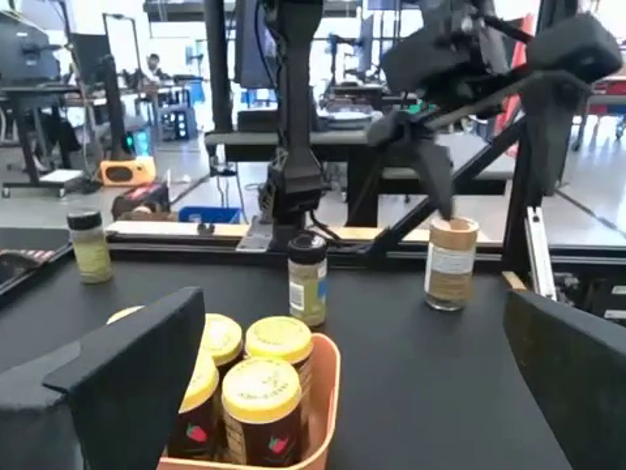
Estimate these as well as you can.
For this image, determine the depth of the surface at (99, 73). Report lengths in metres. 4.21 m
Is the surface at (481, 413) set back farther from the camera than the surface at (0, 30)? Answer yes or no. no
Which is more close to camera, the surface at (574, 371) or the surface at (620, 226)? the surface at (574, 371)
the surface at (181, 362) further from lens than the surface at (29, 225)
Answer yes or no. no
